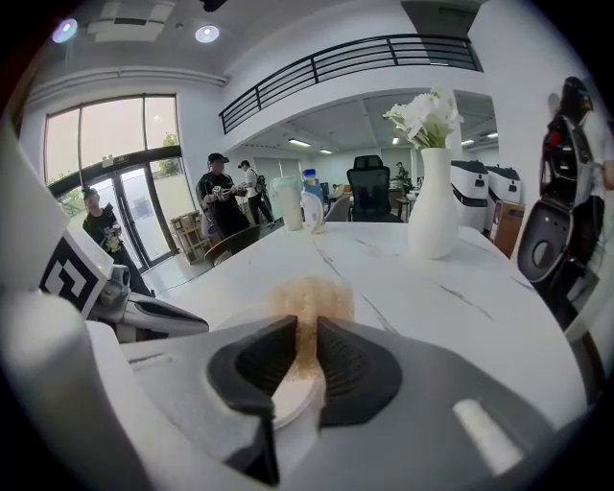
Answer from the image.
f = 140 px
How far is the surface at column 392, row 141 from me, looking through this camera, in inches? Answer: Looks like 166.6 inches.
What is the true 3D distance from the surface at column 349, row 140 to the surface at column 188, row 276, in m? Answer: 6.061 meters or so.
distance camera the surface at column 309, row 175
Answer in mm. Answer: That's 399 millimeters.
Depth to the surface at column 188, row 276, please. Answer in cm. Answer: It's roughly 184.4 centimeters from the lens.
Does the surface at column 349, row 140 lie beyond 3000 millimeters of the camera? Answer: yep
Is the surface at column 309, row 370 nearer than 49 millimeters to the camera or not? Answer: nope
